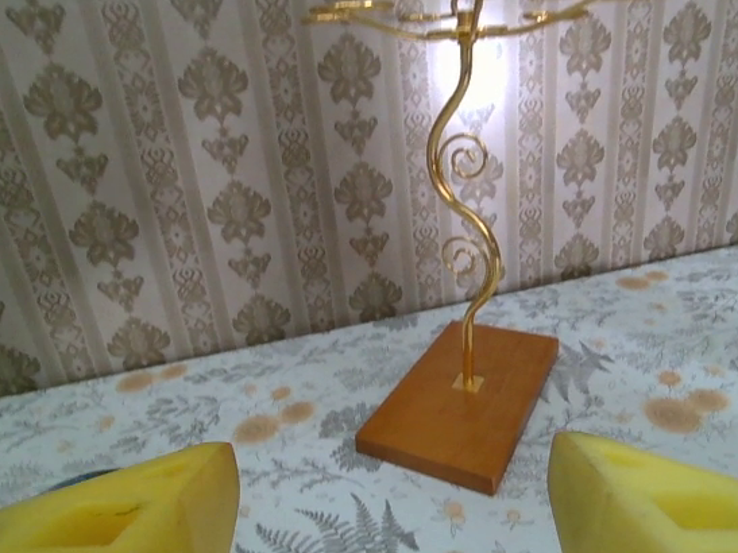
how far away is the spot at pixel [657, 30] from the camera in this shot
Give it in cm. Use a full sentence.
The depth at the spot at pixel [657, 30] is 61.4 cm.
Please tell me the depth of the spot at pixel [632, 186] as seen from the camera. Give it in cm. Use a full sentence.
From the viewpoint of this photo, the spot at pixel [632, 186] is 68.6 cm away.
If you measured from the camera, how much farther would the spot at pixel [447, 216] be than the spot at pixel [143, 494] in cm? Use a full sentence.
The camera's distance to the spot at pixel [447, 216] is greater than its distance to the spot at pixel [143, 494] by 56.9 cm.
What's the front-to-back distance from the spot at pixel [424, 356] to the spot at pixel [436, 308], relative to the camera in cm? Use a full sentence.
The front-to-back separation from the spot at pixel [424, 356] back to the spot at pixel [436, 308] is 15.0 cm.
